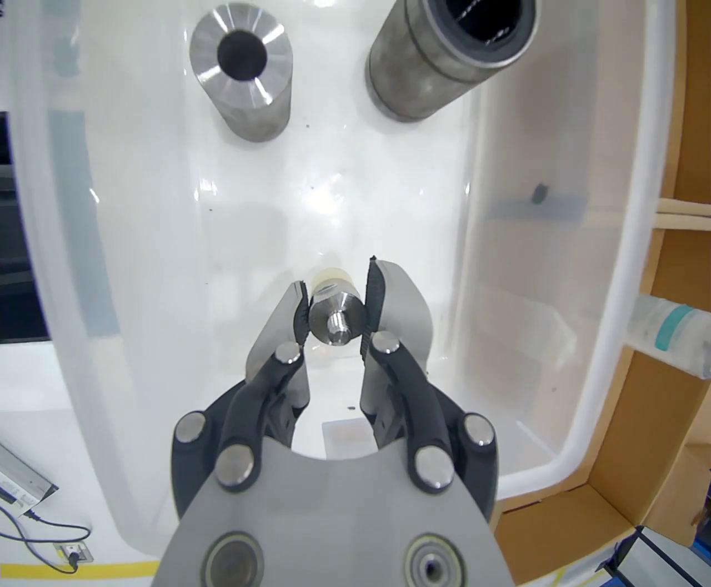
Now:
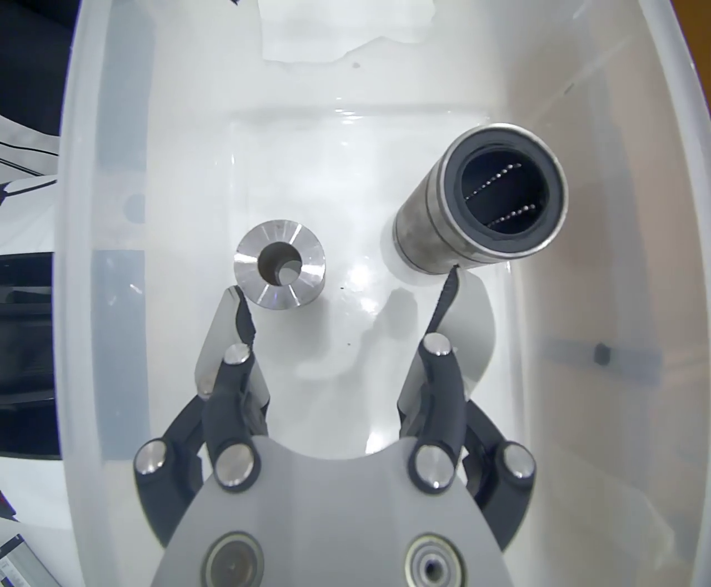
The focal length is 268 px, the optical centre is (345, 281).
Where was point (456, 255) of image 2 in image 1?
[428, 71]
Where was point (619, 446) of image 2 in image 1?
[538, 274]
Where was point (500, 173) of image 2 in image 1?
out of view
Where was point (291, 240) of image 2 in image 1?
[253, 27]
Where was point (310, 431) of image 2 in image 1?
[272, 269]
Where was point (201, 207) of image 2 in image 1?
[145, 10]
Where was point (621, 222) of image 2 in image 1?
[583, 65]
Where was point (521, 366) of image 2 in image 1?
[468, 225]
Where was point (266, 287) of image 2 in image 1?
[229, 81]
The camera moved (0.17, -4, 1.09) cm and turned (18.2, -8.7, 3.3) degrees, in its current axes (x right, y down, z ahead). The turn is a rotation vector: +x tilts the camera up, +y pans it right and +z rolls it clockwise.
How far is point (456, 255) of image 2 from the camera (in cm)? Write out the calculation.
In image 1: (428, 71)
Lens distortion: too large to triangulate
Estimated depth ≈ 10.6 cm
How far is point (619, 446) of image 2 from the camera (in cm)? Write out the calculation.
In image 1: (538, 274)
Lens distortion: too large to triangulate
Estimated depth ≈ 9.8 cm
